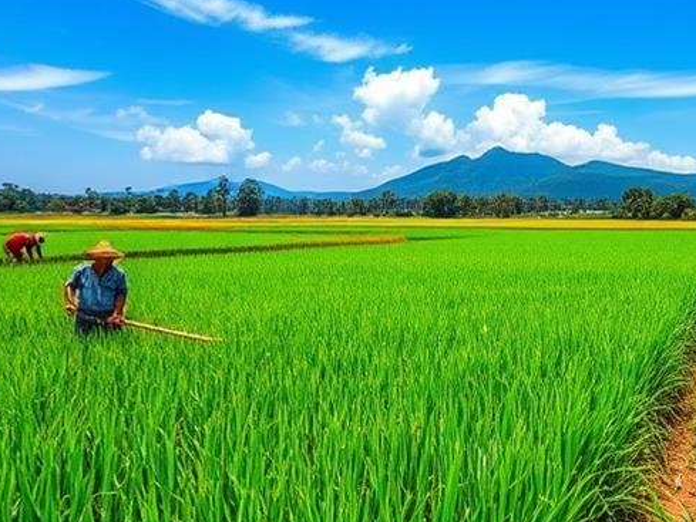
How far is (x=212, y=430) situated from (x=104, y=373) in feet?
6.63

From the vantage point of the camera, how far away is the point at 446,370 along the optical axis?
14.8 feet

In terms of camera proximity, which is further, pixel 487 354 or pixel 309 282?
pixel 309 282

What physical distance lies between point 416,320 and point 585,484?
415 centimetres

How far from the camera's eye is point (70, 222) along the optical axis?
66135 millimetres

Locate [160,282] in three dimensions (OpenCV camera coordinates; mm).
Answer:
(-3529, 383, 13705)

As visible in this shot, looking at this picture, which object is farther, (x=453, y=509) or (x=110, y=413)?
(x=110, y=413)

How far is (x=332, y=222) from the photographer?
76.3m

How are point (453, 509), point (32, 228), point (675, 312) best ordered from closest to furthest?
point (453, 509), point (675, 312), point (32, 228)

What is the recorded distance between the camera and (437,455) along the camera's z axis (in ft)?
9.41

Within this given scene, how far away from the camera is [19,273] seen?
16407 millimetres

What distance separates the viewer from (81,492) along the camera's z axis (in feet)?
8.82

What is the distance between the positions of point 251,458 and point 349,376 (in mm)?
2128

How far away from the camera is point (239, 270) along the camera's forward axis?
16.3 m

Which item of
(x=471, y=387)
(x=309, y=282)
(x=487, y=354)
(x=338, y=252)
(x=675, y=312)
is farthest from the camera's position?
(x=338, y=252)

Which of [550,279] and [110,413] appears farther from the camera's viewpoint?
[550,279]

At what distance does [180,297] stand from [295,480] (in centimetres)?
849

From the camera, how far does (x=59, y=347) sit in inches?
244

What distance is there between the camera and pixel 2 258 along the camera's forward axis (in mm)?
21749

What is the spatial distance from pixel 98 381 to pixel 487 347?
292 cm

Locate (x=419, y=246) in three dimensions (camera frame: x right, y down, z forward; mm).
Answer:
(3330, -649, 29668)

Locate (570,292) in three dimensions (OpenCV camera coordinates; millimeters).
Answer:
(3661, 524, 10437)

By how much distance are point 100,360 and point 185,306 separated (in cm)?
422
